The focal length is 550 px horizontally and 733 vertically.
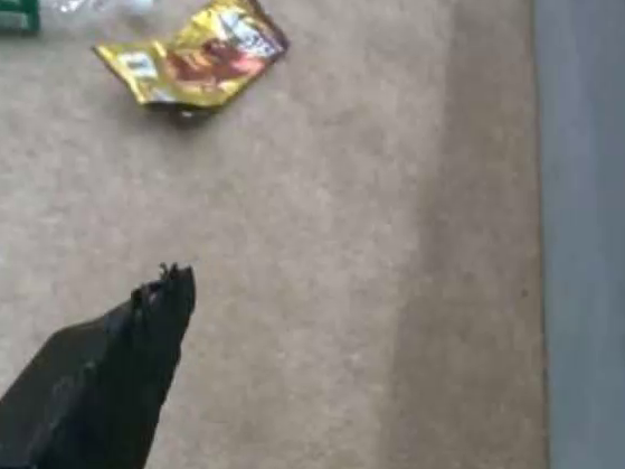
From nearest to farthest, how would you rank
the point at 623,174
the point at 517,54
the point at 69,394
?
the point at 69,394, the point at 623,174, the point at 517,54

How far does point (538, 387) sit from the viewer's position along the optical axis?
0.432 metres

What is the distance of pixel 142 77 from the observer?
475mm

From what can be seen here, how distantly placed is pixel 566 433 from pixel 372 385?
14.4cm

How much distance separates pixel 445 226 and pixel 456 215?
2.1 centimetres

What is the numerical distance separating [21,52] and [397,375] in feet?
1.251

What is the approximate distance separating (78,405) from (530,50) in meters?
0.785

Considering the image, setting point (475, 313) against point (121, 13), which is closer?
point (475, 313)

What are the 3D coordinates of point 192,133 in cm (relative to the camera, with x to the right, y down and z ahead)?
(-10.3, -6.6, 50.2)

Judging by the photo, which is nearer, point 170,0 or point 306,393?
point 306,393

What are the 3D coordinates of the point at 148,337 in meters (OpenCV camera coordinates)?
(-0.031, 0.015, 0.107)

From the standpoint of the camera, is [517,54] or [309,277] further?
[517,54]

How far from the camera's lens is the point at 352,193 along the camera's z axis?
50.8 centimetres

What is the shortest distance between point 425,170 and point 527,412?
0.215 meters

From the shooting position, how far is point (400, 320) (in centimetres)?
43.8

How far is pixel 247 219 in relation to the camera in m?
0.461

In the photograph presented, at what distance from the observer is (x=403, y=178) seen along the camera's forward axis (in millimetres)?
538

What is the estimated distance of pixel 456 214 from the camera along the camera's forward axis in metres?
0.528

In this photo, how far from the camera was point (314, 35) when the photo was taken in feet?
2.091

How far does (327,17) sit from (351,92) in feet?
0.353

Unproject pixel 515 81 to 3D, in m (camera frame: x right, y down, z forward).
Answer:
(0.268, -0.151, 0.700)

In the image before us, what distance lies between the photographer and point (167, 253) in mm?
424

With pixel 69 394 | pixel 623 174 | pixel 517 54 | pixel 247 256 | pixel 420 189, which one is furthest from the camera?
pixel 517 54
